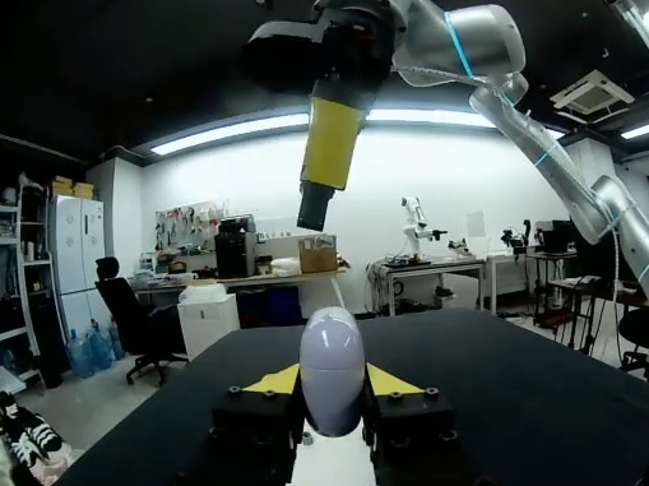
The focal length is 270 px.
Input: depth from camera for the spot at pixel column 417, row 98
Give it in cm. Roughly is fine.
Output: 281
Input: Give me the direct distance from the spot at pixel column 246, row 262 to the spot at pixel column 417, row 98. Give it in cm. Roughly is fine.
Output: 274
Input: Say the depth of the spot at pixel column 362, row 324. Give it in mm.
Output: 653
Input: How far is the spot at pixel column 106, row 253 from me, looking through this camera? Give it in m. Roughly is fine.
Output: 2.64
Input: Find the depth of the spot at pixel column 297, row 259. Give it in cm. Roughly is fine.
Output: 268
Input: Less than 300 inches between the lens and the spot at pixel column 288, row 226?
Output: Yes
